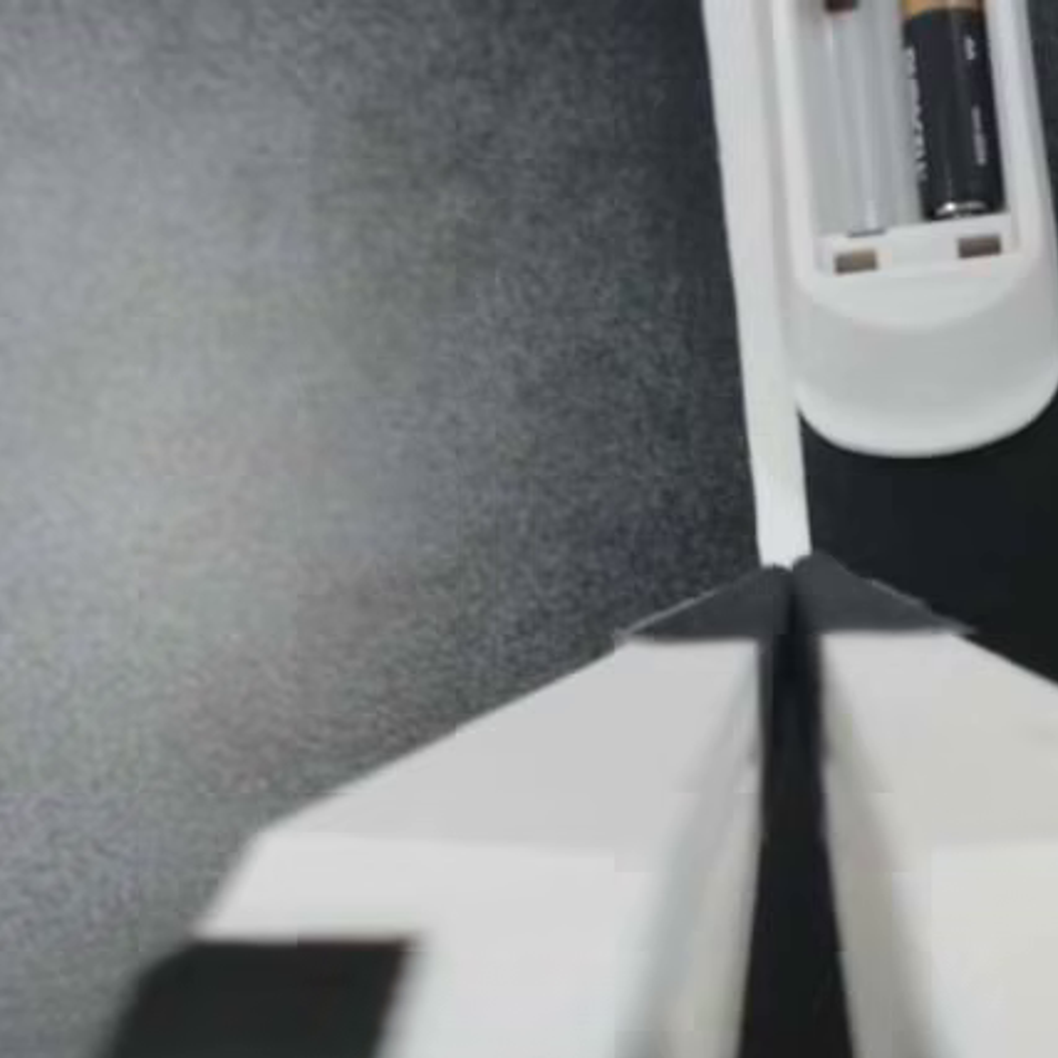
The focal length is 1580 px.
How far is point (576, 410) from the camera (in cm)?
28.0
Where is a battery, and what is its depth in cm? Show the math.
Pixel: (957, 167)
Edges: (912, 111), (991, 103)
Apparent size = √((991 − 912)² + (111 − 103)²) = 79 px
Physical size ≈ 1.3 cm
Depth = focal length × physical size ÷ apparent size = 1580 × 1.3 ÷ 79 = 26.0 cm
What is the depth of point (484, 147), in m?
0.284
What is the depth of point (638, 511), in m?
0.279
